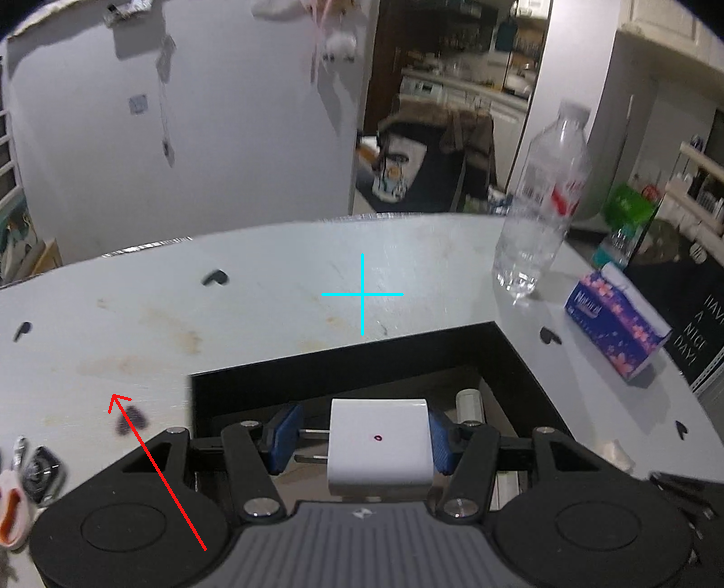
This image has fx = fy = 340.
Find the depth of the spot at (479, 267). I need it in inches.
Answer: 14.9
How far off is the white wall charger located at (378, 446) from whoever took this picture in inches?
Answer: 4.6
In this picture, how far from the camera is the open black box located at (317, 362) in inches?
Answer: 7.3
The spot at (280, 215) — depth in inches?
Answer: 40.5
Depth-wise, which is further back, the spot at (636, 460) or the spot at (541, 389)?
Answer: spot at (636, 460)
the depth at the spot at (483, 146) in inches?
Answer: 39.9
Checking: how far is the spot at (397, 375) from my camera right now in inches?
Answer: 8.7
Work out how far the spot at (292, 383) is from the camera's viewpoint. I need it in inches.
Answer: 7.6
